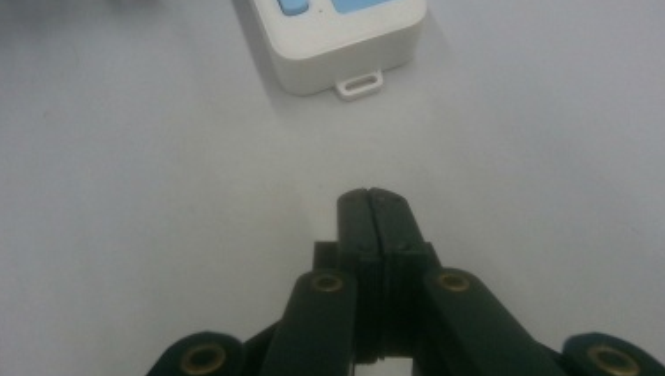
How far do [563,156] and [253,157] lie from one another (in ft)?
0.47

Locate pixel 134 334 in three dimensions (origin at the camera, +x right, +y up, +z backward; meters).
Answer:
(-0.080, -0.059, -0.153)

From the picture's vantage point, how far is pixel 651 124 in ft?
0.59

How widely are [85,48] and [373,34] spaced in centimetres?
14.9

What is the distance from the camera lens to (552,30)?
0.20 metres

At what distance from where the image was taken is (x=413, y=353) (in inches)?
3.06

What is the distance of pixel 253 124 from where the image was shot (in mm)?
183

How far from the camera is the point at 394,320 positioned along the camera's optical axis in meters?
0.08

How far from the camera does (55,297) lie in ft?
0.52

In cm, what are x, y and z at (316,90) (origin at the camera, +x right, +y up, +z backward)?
(-0.8, 4.6, -18.4)

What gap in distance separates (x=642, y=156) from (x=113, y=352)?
0.808ft

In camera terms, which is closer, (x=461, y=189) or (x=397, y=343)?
(x=397, y=343)

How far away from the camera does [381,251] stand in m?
0.08

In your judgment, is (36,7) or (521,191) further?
(36,7)

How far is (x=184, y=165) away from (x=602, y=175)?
0.19m

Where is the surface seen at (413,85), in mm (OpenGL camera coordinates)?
(40, 50, -189)

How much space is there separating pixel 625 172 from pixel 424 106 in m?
0.10

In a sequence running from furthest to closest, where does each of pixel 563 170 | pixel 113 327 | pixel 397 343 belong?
1. pixel 563 170
2. pixel 113 327
3. pixel 397 343

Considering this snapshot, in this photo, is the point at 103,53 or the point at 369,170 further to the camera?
the point at 103,53

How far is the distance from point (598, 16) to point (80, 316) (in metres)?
0.29

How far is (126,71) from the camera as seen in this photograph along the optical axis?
0.19 meters

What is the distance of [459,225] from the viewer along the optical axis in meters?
0.17

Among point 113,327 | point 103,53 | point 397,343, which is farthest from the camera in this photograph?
point 103,53
